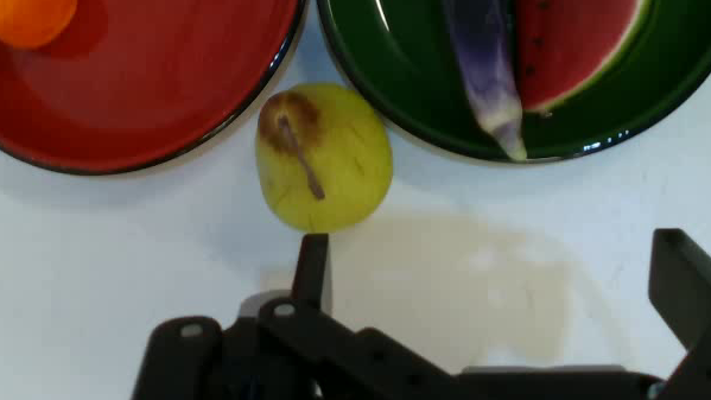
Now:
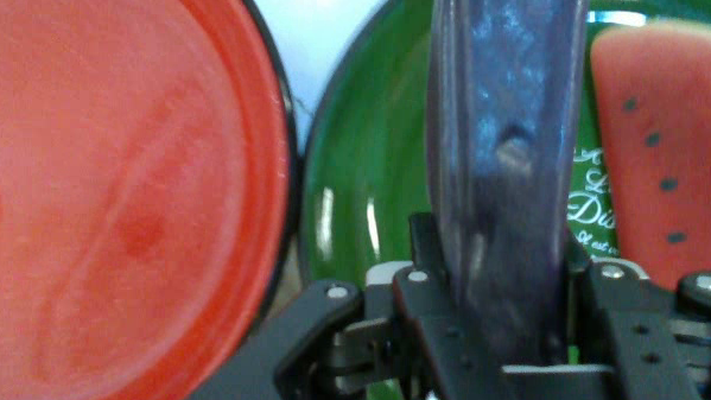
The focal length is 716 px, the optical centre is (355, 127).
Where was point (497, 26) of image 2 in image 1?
out of view
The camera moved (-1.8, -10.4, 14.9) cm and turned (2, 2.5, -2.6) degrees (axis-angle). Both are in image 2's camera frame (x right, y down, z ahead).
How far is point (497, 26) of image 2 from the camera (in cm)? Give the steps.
In image 1: out of view, so can't triangulate
Estimated depth ~ 13.9 cm
